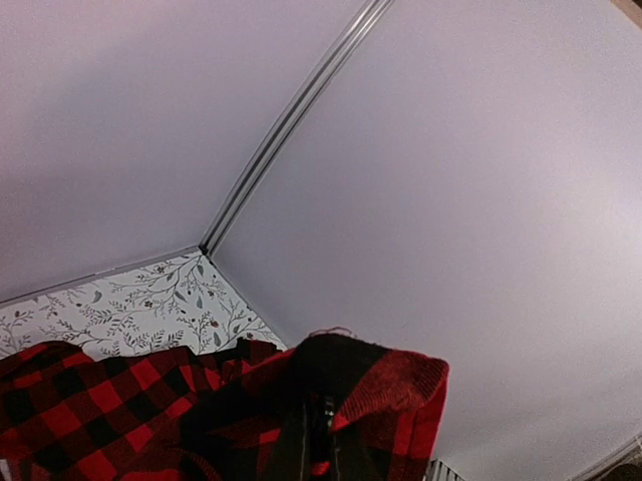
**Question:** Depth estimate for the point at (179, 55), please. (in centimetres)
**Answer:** I'd say 34.7cm.

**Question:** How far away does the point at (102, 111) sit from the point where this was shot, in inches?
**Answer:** 12.5in from the camera.

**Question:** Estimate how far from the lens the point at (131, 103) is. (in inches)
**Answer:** The depth is 13.6in.

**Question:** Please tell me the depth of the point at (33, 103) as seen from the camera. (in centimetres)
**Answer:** Depth: 23.7cm.

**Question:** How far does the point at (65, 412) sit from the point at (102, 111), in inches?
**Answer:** ~14.3in

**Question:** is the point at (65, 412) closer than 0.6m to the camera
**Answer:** yep

